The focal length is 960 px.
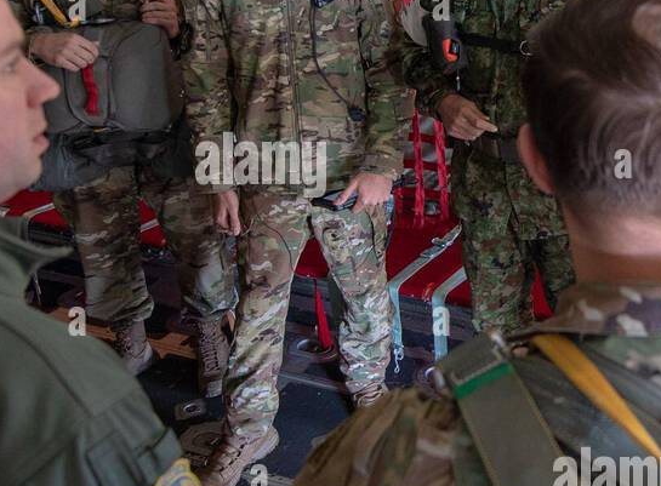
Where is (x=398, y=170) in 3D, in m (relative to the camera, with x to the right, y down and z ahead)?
(0.26, -0.28, 3.72)

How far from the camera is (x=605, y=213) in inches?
51.7

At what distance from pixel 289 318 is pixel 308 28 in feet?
5.63

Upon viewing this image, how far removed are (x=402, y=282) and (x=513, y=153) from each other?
1.12m

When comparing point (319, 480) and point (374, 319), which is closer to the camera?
point (319, 480)

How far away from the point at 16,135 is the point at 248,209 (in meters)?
2.41

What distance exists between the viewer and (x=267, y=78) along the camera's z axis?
370cm

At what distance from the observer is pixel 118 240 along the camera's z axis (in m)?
4.38

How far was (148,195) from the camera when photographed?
14.1 feet

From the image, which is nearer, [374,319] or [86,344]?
[86,344]

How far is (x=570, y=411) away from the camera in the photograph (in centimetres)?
122

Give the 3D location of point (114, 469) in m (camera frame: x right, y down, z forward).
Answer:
(-0.28, 0.29, 1.23)

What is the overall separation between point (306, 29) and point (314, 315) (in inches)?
67.2

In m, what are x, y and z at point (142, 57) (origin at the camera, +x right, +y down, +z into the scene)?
(-0.78, -0.77, 3.89)

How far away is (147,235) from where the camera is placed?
514cm

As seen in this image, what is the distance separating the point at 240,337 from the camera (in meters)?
3.77

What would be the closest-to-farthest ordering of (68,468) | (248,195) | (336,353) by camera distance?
1. (68,468)
2. (248,195)
3. (336,353)

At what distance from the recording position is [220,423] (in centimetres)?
410

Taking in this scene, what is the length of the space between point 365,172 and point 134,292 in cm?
143

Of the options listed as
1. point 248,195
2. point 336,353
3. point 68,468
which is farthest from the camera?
point 336,353

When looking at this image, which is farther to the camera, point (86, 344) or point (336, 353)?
point (336, 353)

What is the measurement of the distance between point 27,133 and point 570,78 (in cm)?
79

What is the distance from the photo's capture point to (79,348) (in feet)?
4.30
